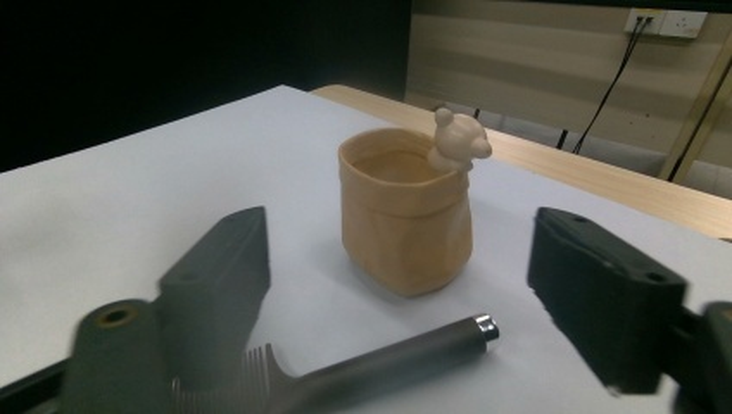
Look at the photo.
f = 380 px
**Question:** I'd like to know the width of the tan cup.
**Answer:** Approx. 7.4 centimeters

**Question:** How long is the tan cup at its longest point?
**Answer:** Approx. 10.6 centimeters

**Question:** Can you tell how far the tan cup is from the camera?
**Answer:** Approx. 19.2 centimeters

